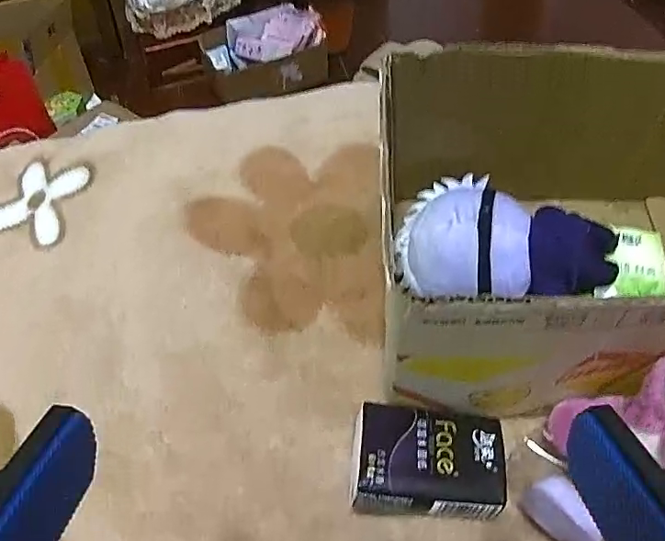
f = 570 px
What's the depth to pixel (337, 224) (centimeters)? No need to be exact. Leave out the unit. 34
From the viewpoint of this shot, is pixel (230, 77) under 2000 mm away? Yes
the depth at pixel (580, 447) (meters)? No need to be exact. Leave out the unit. 0.10
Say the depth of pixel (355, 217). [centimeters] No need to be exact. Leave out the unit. 34
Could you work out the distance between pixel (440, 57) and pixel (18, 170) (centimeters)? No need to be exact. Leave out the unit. 33
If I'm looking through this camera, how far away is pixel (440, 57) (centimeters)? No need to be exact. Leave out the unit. 26
